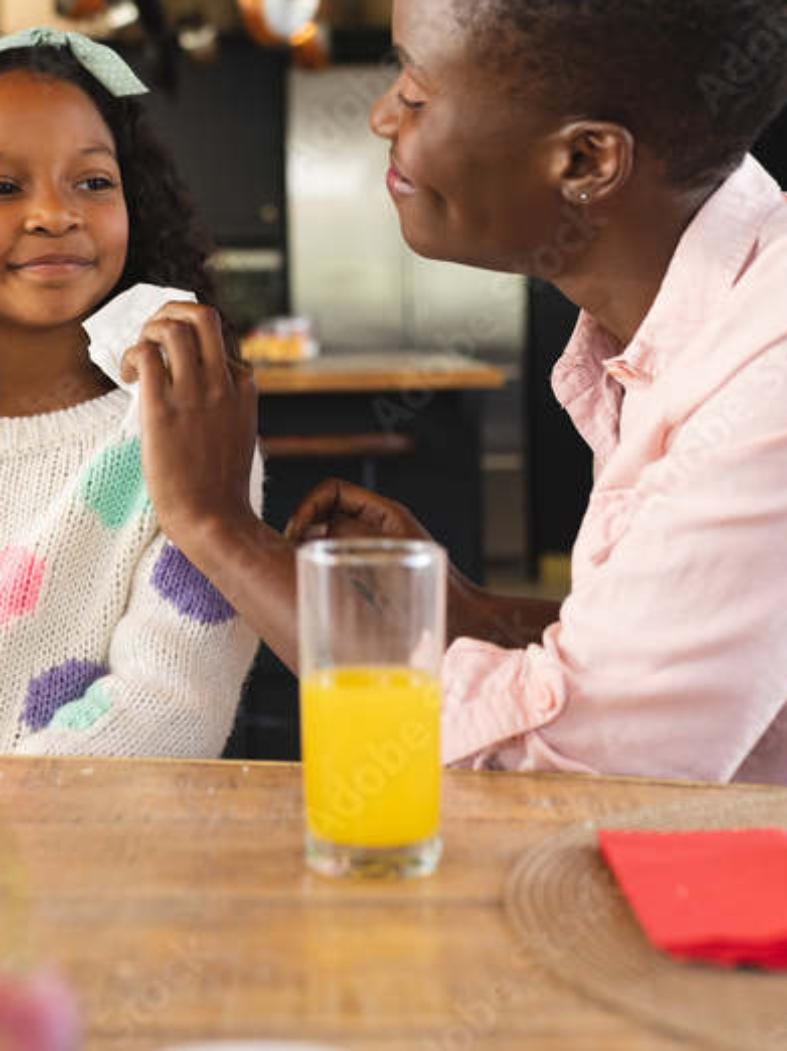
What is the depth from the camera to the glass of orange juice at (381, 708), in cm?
71.0
